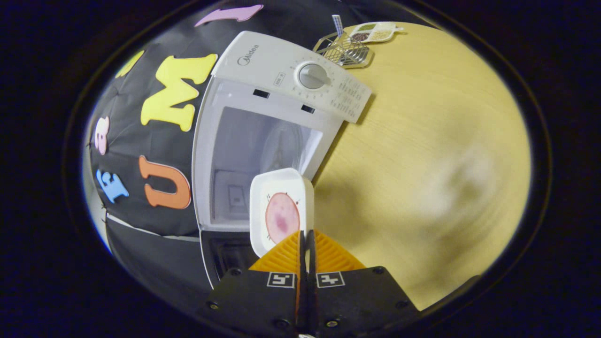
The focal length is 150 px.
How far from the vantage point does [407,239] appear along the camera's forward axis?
15.4 cm

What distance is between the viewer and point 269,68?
12.9 cm

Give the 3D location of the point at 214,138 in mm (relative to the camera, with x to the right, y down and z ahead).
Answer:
(-129, -56, 191)

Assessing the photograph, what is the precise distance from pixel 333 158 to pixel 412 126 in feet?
0.569

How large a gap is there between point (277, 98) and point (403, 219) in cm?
26.0

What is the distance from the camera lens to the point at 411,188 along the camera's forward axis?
16.6 cm

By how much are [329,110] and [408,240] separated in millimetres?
240

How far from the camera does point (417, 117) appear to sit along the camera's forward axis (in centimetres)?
15.8

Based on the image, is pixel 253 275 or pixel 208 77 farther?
pixel 208 77

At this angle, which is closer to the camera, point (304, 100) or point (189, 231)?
point (304, 100)

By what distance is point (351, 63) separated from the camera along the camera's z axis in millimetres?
237

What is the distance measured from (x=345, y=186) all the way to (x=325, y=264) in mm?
202

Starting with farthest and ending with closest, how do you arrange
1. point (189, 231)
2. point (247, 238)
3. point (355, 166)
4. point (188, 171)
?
point (189, 231)
point (188, 171)
point (247, 238)
point (355, 166)

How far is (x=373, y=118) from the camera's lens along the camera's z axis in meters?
0.228

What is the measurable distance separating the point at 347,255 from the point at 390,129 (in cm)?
20.9

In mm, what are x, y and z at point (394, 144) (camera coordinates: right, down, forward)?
(139, -47, 195)

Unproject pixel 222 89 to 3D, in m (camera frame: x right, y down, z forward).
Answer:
(-0.099, -0.116, 0.141)

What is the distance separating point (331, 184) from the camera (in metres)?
0.302

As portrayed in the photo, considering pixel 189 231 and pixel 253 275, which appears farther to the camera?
pixel 189 231

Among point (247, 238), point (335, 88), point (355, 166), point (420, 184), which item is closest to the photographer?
point (420, 184)

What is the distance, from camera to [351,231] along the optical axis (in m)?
0.242

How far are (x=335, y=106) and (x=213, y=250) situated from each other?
15.84 inches

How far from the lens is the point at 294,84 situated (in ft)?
0.501
